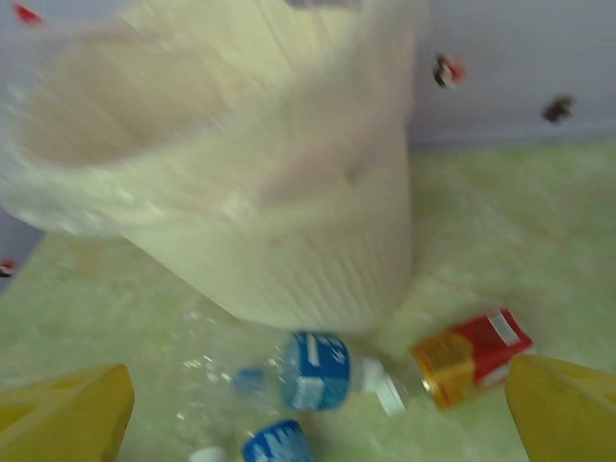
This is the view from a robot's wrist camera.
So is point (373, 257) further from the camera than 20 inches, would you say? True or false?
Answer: False
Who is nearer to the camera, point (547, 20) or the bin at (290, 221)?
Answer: The bin at (290, 221).
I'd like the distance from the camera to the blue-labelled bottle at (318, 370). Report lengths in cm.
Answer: 30.7 centimeters, roughly.
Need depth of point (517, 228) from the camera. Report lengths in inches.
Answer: Approximately 16.2 inches.
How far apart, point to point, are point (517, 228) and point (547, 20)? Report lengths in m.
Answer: Roughly 0.220 meters.
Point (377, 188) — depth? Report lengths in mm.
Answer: The depth is 236 millimeters.
